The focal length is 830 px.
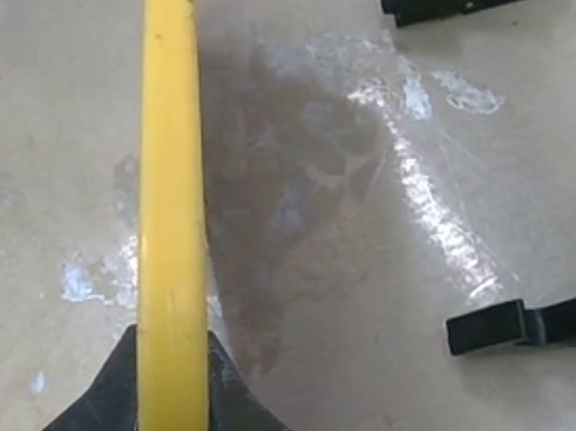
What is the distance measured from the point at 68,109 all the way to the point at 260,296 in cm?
14.8

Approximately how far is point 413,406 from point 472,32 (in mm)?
160

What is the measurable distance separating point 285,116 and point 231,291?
0.083 meters

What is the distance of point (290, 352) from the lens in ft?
1.069

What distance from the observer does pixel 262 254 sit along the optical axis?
1.135 feet

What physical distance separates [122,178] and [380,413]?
161mm

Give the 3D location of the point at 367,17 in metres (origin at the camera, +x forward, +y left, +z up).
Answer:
(0.379, -0.034, 0.088)

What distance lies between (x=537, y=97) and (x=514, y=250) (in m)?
0.065

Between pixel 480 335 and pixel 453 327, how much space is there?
1.2cm

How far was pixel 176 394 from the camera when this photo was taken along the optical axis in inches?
2.79

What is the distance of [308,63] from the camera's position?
1.237ft

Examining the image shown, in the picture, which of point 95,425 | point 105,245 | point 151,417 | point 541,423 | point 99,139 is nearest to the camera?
point 151,417

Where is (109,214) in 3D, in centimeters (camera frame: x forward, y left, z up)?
(37.5, 8.2, 0.0)

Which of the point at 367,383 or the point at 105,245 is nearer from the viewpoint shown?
the point at 367,383

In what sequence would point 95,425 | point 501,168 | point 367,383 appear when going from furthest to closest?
point 501,168, point 367,383, point 95,425

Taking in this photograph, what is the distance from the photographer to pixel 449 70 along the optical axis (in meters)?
0.357

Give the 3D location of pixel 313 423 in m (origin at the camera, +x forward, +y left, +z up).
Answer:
(0.312, -0.009, -0.079)

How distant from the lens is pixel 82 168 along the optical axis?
390 millimetres

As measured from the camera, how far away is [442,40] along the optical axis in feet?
1.192

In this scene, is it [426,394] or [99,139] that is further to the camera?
[99,139]

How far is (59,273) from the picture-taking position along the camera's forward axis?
370mm

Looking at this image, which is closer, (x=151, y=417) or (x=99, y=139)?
(x=151, y=417)

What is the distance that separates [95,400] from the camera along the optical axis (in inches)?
4.24
